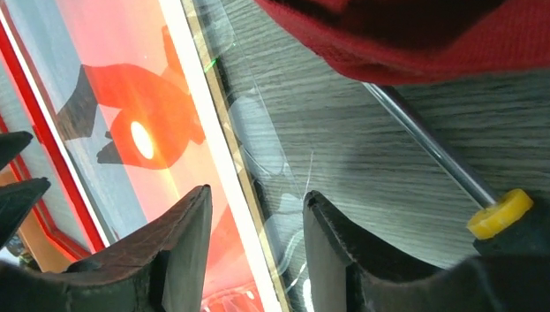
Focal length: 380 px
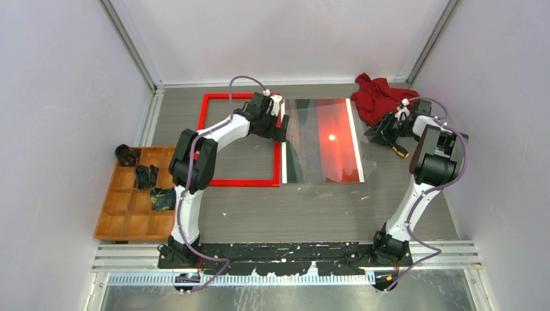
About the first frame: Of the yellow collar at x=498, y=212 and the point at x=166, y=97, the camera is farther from the point at x=166, y=97.
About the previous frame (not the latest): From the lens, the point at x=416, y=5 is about 85 mm away.
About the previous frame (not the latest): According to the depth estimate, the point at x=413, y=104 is 116 mm from the camera.
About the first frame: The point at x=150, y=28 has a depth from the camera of 196 mm.
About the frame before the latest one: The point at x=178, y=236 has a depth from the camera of 95 mm.
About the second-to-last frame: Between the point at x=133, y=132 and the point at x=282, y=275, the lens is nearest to the point at x=282, y=275.
